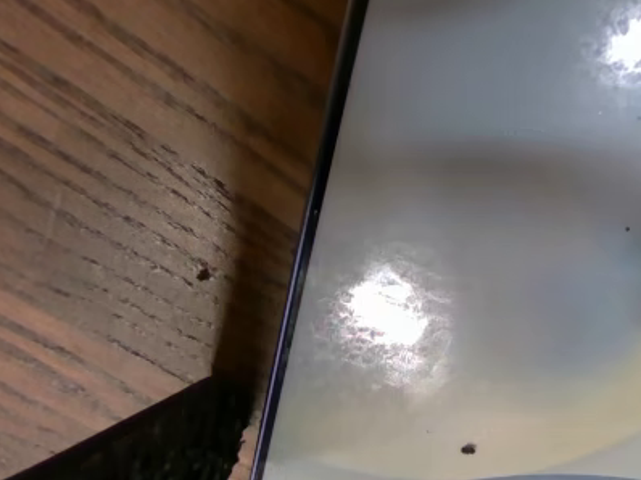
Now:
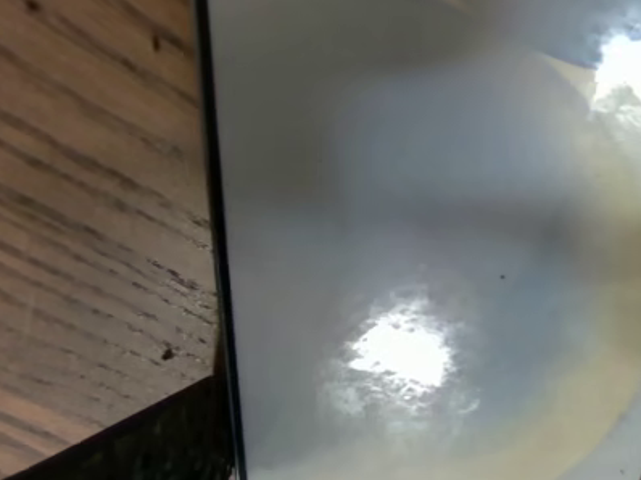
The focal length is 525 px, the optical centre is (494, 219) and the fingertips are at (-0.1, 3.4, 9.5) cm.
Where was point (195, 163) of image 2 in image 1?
[260, 58]
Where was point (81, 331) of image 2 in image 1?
[108, 239]
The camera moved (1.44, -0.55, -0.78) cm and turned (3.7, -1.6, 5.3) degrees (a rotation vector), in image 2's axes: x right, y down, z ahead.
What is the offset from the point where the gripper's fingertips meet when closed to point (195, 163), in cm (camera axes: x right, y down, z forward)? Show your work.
In image 1: (260, 58)
Lens distortion: small
Corrected for the turn = (260, 58) rotated by (-3.7, 1.6, -5.3) degrees = (269, 117)
Disparity in x = 269 − 195 = 74 px
Pixels from centre = 269 − 494 = -225 px
Depth = (focal length × move right − pixels from centre × move ahead) / disparity = (525 × 1.44 − (-225) × (-0.78)) / 74 = (756 − 175.5) / 74 = 580.5 / 74 = 7.8 cm
Right of the camera = (x − centre x) × depth / focal length = (195 − 494) × 7.8 / 525 = -4.4 cm
Down from the camera = (y − centre y) × depth / focal length = (163 − 219) × 7.8 / 525 = -0.8 cm
Offset = (right, down, depth) − fingertips = (-4.4, -0.8, 7.8) − (-0.1, 3.4, 9.5) = (-4.3, -4.2, -1.7) cm
Between the fingers? no
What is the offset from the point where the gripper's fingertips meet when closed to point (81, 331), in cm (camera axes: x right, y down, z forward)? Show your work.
In image 1: (108, 239)
Lens distortion: small
Corrected for the turn = (108, 239) rotated by (-3.7, 1.6, -5.3) degrees = (133, 307)
Disparity in x = 133 − 81 = 52 px
Pixels from centre = 133 − 494 = -361 px
Depth = (focal length × move right − pixels from centre × move ahead) / disparity = (525 × 1.44 − (-361) × (-0.78)) / 52 = (756 − 281.58) / 52 = 474.42 / 52 = 9.1 cm
Right of the camera = (x − centre x) × depth / focal length = (81 − 494) × 9.1 / 525 = -7.2 cm
Down from the camera = (y − centre y) × depth / focal length = (331 − 219) × 9.1 / 525 = 1.9 cm
Offset = (right, down, depth) − fingertips = (-7.2, 1.9, 9.1) − (-0.1, 3.4, 9.5) = (-7.1, -1.5, -0.4) cm
Between the fingers? no
